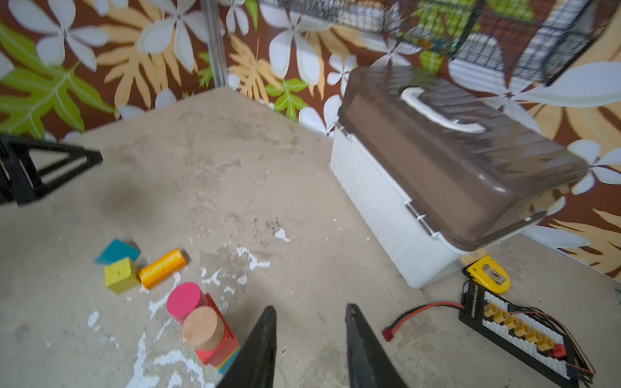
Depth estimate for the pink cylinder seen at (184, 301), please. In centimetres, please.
Around 20.4cm.

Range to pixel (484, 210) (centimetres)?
It's roughly 22.9cm from the lens.

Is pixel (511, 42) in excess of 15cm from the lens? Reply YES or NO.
YES

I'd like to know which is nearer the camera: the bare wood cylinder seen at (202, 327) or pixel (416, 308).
The bare wood cylinder seen at (202, 327) is nearer the lens.

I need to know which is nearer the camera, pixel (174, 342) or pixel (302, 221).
Pixel (174, 342), I think.

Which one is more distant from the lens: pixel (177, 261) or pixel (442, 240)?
Pixel (177, 261) is further.

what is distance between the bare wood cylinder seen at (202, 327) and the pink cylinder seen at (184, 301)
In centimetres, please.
About 3.4cm, straight-line.

